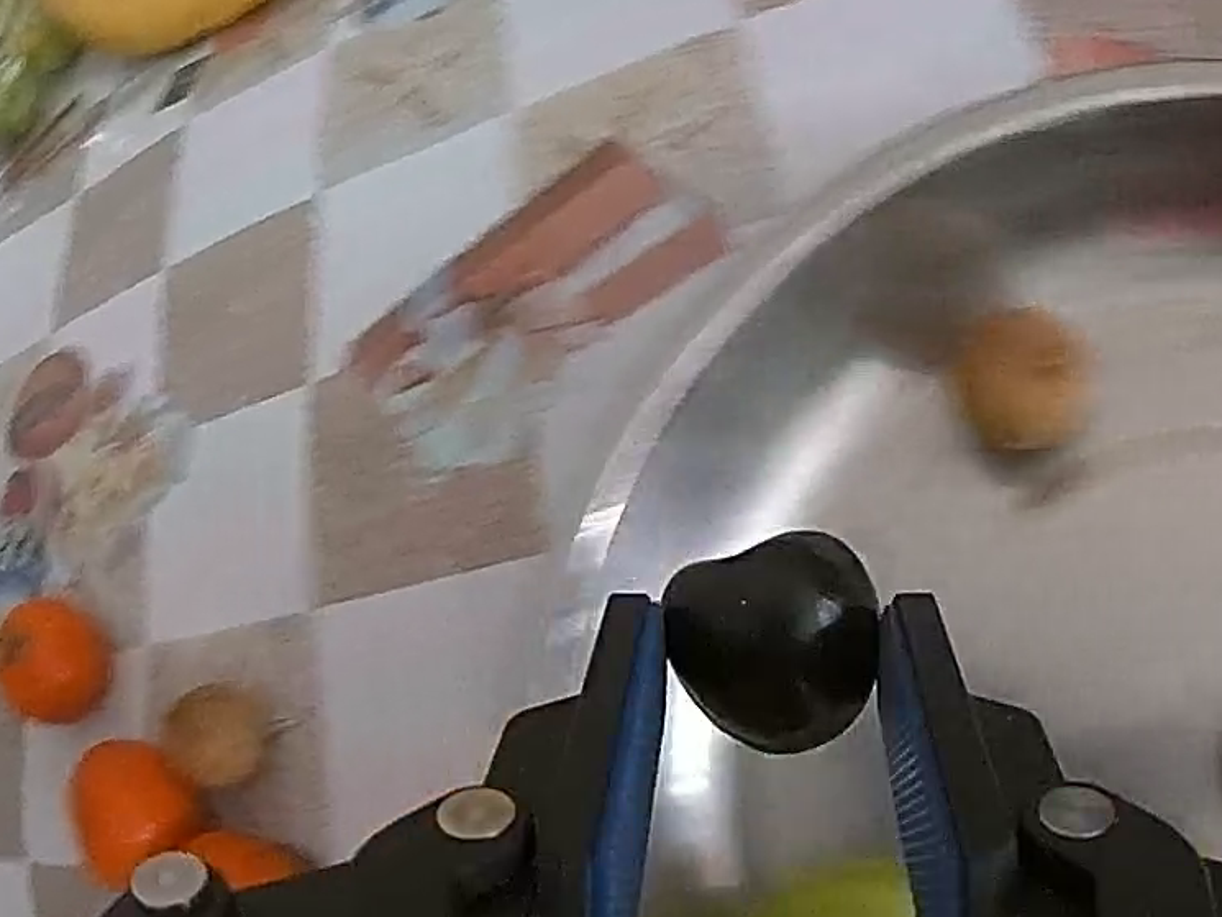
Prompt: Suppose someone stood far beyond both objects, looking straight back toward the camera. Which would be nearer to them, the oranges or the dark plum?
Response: The oranges.

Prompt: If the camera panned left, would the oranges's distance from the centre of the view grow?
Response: No.

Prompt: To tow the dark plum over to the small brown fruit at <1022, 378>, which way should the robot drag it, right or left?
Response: Right.

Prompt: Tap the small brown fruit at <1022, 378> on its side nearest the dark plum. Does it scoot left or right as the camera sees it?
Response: Right.

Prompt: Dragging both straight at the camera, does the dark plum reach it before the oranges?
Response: Yes.

